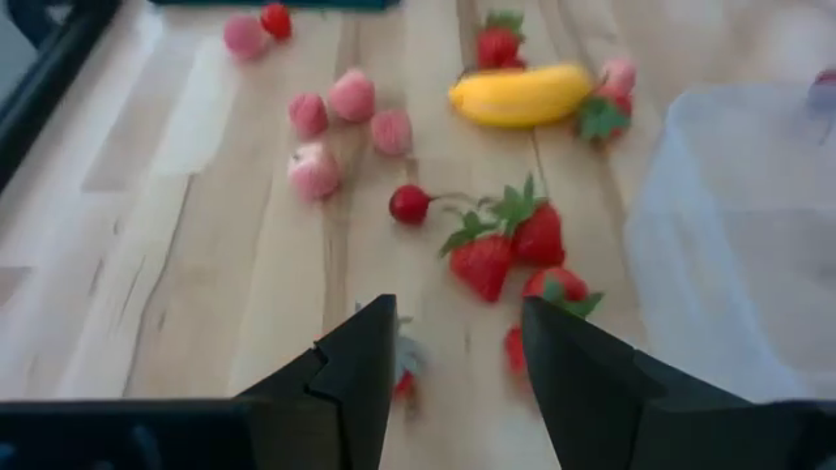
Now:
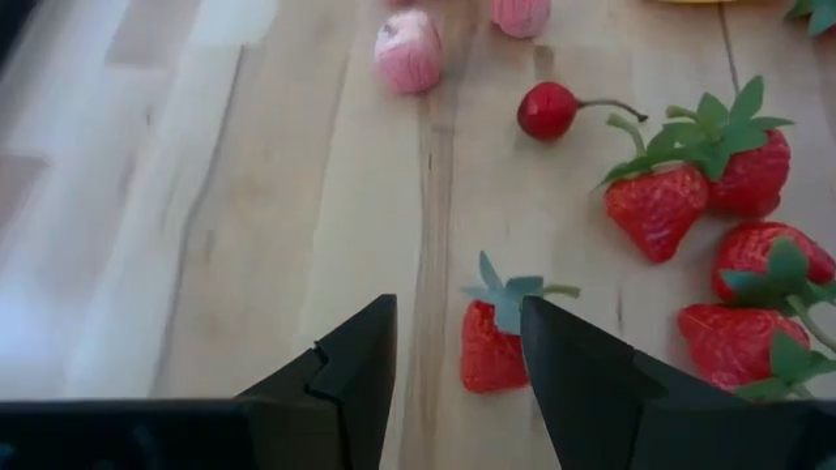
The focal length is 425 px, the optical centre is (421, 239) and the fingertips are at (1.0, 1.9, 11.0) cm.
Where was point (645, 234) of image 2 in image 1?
[475, 282]
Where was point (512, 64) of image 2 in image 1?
[390, 173]
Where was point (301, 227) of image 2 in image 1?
[235, 301]
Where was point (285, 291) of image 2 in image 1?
[221, 349]
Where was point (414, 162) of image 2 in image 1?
[320, 248]
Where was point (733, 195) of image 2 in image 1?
[527, 251]
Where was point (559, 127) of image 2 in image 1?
[419, 214]
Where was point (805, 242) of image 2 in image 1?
[566, 275]
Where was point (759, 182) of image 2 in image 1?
[541, 240]
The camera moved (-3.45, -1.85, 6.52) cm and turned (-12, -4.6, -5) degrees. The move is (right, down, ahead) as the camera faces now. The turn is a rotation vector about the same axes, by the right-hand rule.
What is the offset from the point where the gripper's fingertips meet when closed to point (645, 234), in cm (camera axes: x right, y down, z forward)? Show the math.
In image 1: (475, 282)
Lens distortion: small
Without the rotation = (475, 282) rotated by (12, 4.6, 5) degrees = (510, 199)
Shift in x = 510 - 645 = -135 px
Pixels from centre = 510 - 421 = 89 px
Depth = (focal length * move right - pixels from centre * move ahead) / shift = (425 * (-3.45) - 89 * 6.52) / (-135) = (-1466.25 - 580.28) / (-135) = -2046.53 / (-135) = 15.2 cm
Right of the camera = (x - centre x) * depth / focal length = (645 - 421) * 15.2 / 425 = 8.0 cm
Down from the camera = (y - centre y) * depth / focal length = (234 - 239) * 15.2 / 425 = -0.2 cm
From the fingertips = (right, down, depth) - fingertips = (8.0, -0.2, 15.2) - (1.0, 1.9, 11.0) = (7.0, -2.1, 4.2) cm
Would the fingertips close on that exact spot? no
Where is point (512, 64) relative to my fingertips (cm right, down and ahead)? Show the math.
In image 1: (390, 173)
Lens distortion: small
Without the rotation = (390, 173) rotated by (12, 4.6, 5) degrees = (434, 77)
Shift in x = 434 - 512 = -78 px
Pixels from centre = 434 - 421 = 13 px
Depth = (focal length * move right - pixels from centre * move ahead) / shift = (425 * (-3.45) - 13 * 6.52) / (-78) = (-1466.25 - 84.76) / (-78) = -1551.01 / (-78) = 19.9 cm
Right of the camera = (x - centre x) * depth / focal length = (512 - 421) * 19.9 / 425 = 4.3 cm
Down from the camera = (y - centre y) * depth / focal length = (64 - 239) * 19.9 / 425 = -8.2 cm
From the fingertips = (right, down, depth) - fingertips = (4.3, -8.2, 19.9) - (1.0, 1.9, 11.0) = (3.3, -10.1, 8.9) cm
Would the fingertips close on that exact spot? no
